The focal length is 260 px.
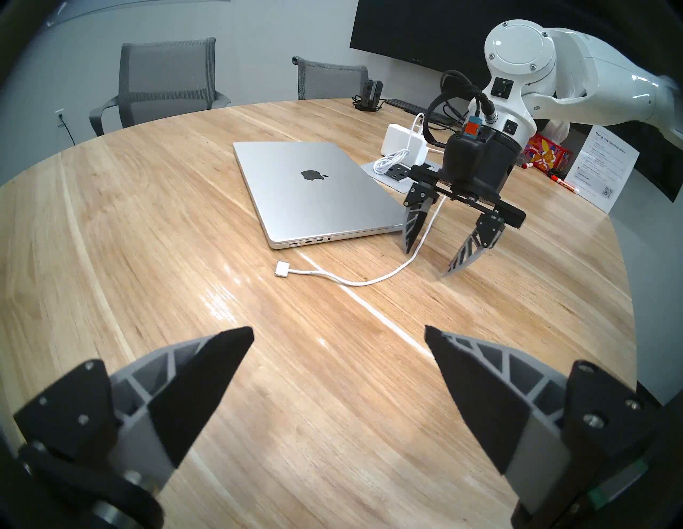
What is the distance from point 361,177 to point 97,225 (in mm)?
404

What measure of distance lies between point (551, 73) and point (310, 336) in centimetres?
35.7

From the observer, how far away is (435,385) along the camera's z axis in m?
0.22

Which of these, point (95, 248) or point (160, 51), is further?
point (160, 51)

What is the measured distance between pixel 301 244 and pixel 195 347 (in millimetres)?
241

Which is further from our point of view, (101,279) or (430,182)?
(430,182)

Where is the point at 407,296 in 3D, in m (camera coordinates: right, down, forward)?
(0.079, 0.038, 0.296)

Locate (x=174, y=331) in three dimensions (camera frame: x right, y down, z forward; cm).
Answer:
(-14.4, 6.0, 21.2)

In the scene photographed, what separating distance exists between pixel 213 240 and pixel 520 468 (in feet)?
1.07

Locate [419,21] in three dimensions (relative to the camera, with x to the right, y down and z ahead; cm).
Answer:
(34.7, -105.2, 94.8)

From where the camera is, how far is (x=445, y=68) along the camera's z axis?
98.3 cm

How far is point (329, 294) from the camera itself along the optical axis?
27.7cm

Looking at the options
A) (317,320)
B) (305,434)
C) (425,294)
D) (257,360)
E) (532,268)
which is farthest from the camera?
(532,268)

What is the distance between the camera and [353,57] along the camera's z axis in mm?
1302

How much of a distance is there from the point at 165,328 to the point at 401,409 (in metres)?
0.21

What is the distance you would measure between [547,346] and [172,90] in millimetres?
1549

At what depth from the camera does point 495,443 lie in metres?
0.06

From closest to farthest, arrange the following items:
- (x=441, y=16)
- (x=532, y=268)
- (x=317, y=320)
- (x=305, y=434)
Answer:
(x=305, y=434) < (x=317, y=320) < (x=532, y=268) < (x=441, y=16)

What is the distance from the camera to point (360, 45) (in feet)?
3.81

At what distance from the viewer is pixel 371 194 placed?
0.42 metres

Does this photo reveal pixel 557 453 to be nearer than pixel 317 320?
Yes

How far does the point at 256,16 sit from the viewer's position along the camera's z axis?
4.950 ft

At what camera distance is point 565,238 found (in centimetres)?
51.1
